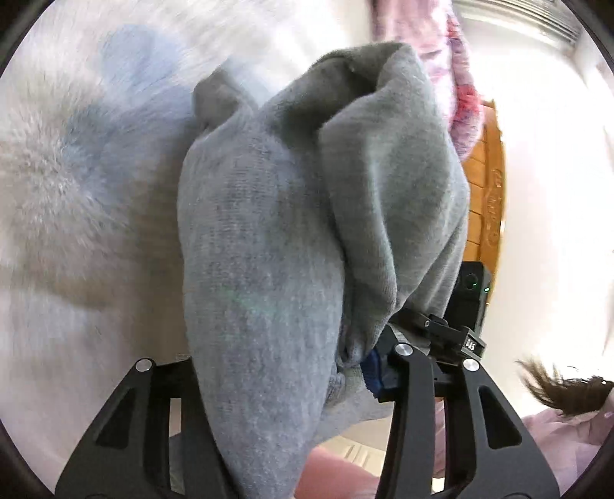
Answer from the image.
Does the spot at x=471, y=166 lie beyond 80 cm of the camera? Answer yes or no. Answer: Yes.
the spot at x=476, y=131 vs the spot at x=319, y=199, which is further away Answer: The spot at x=476, y=131.
Let me know the depth of the spot at x=347, y=198. Answer: 7.3 cm.
Estimate how far the spot at x=450, y=385 lies from the spot at x=476, y=131 in the physical scene. Answer: 91.3 cm.
The spot at x=450, y=385 and the spot at x=160, y=264: which is further from the camera? Answer: The spot at x=160, y=264.
Depth to the spot at x=261, y=389, please. Answer: 5.7 cm.
